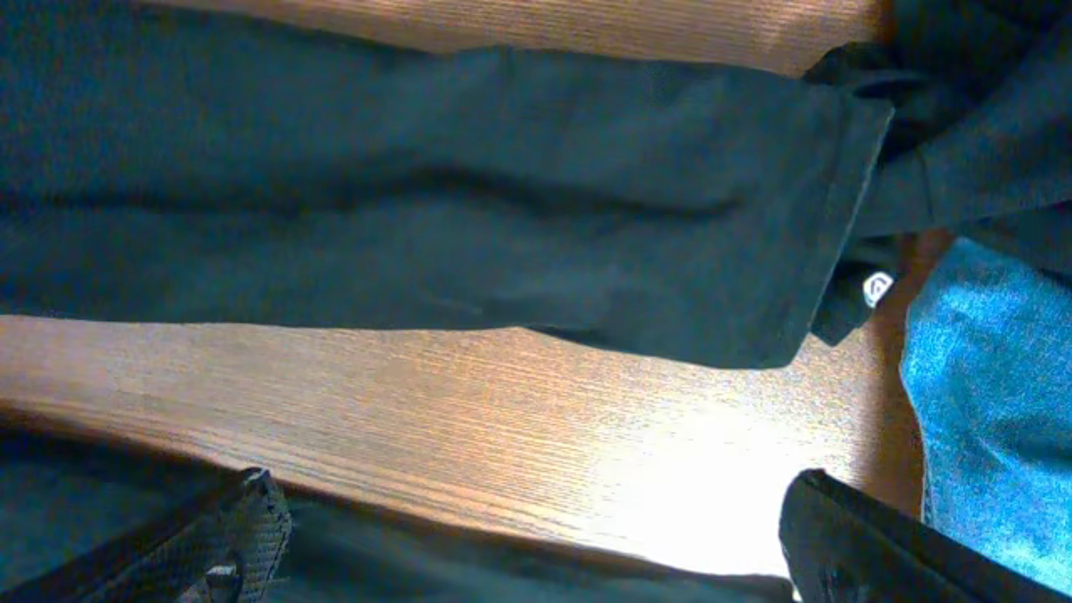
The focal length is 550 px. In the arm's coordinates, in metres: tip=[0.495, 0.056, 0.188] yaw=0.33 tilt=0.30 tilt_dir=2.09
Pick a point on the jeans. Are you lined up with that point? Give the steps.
Jeans: pixel (989, 344)
Where the gripper would land: (554, 320)
Error right in the picture: about 0.191 m
Error up in the picture: about -0.004 m
Picture right, in the arm's axes = (cos(yaw), sin(yaw)) = (cos(0.33), sin(0.33)) = (0.946, 0.324)
Picture up, in the arm's axes = (-sin(yaw), cos(yaw)) = (-0.324, 0.946)
Move = error right * picture right + error up * picture up = 0.191 * (0.946, 0.324) + (-0.004) * (-0.324, 0.946) = (0.182, 0.058) m
Target = tip + move = (0.495, 0.056) + (0.182, 0.058) = (0.677, 0.114) m
Length of the move = sqrt(0.182^2 + 0.058^2) = 0.191 m
Lined up (within 0.02 m)? 0.191 >= 0.02, so no
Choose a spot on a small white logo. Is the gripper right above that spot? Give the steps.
Small white logo: pixel (880, 282)
Where the gripper would land: (554, 320)
Error right in the picture: about 0.157 m
Error up in the picture: about 0.020 m
Picture right, in the arm's axes = (cos(yaw), sin(yaw)) = (cos(0.33), sin(0.33)) = (0.946, 0.324)
Picture up, in the arm's axes = (-sin(yaw), cos(yaw)) = (-0.324, 0.946)
Move = error right * picture right + error up * picture up = 0.157 * (0.946, 0.324) + 0.020 * (-0.324, 0.946) = (0.142, 0.070) m
Target = tip + move = (0.495, 0.056) + (0.142, 0.070) = (0.637, 0.126) m
Length of the move = sqrt(0.142^2 + 0.070^2) = 0.158 m
Lined up (within 0.02 m)? 0.158 >= 0.02, so no
